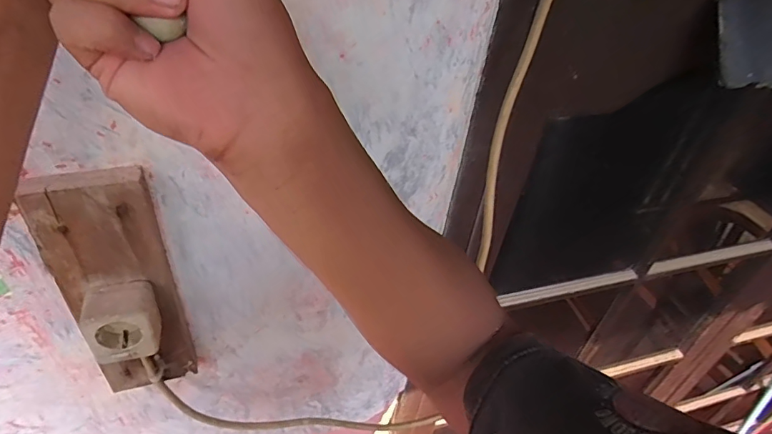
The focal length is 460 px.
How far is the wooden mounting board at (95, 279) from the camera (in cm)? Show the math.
Edge pixels: (76, 172), (138, 388)
Real size ≈ 21.7 cm
Size in the image = √((138 − 76)² + (388 − 172)²) = 225 px
Distance from the camera = focal length × real size / size in the image = 460 × 21.7 / 225 = 44.4 cm
